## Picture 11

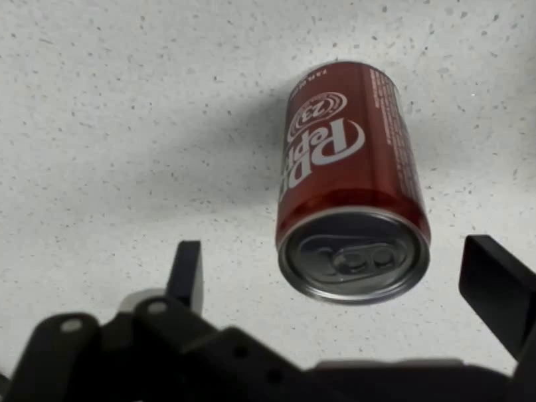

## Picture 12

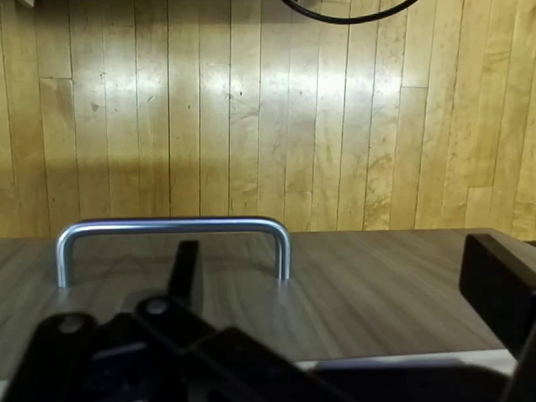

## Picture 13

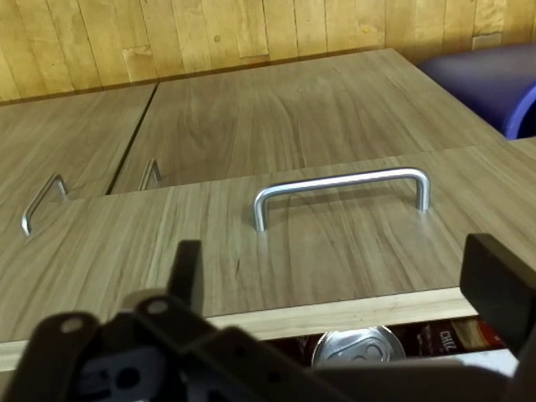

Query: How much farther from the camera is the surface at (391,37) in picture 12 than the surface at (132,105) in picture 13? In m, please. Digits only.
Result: 0.176
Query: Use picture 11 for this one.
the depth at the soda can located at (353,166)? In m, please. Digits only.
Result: 0.174
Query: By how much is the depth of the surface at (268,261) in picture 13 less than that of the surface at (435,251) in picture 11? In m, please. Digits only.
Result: 0.077
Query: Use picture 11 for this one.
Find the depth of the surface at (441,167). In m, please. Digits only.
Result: 0.276
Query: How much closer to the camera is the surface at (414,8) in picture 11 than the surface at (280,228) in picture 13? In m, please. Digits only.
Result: 0.053
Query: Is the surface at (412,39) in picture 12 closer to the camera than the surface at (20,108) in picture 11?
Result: no
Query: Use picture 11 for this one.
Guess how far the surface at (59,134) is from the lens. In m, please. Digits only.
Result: 0.280
